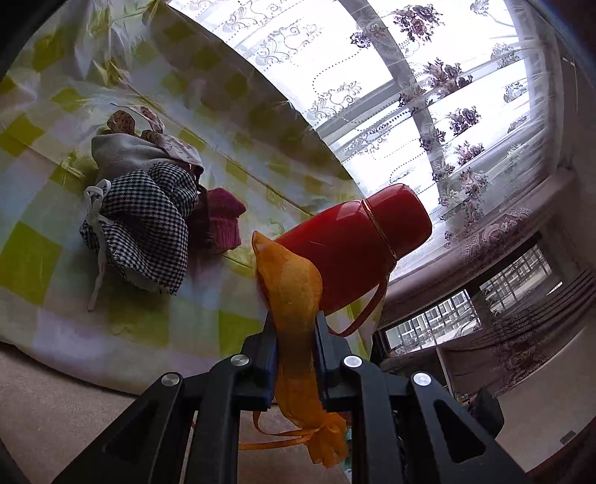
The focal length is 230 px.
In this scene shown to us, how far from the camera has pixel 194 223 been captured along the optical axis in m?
0.209

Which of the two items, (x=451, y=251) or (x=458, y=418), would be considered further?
(x=451, y=251)

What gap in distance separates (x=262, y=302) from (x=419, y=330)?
220.8cm

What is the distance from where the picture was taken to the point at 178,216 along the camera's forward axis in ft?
0.557

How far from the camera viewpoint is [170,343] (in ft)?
0.536

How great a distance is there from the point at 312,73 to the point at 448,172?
0.733 m

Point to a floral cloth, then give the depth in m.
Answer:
(157, 123), 0.219 m

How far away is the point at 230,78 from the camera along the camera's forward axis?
40.4 cm

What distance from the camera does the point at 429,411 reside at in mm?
47

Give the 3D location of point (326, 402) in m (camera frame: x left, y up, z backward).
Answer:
(-0.011, -0.047, -0.063)

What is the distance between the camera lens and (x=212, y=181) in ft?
1.116

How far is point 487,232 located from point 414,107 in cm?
94.4

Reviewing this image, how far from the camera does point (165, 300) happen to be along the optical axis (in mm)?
182

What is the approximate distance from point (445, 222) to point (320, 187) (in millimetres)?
967

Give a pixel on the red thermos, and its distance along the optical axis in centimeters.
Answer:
(354, 242), 25.4 centimeters

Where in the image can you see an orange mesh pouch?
(294, 290)

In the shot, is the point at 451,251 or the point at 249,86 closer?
the point at 249,86

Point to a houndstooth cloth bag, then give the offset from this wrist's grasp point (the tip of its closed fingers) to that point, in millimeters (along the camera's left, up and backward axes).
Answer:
[145,223], offset (112, 60, -17)

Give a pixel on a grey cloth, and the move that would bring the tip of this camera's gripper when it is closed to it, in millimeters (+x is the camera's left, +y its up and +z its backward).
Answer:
(127, 153), offset (160, 135, -31)

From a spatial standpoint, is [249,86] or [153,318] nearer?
[153,318]

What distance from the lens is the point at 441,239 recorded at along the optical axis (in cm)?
123.4

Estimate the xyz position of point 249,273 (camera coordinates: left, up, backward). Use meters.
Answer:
(0.058, -0.022, -0.302)
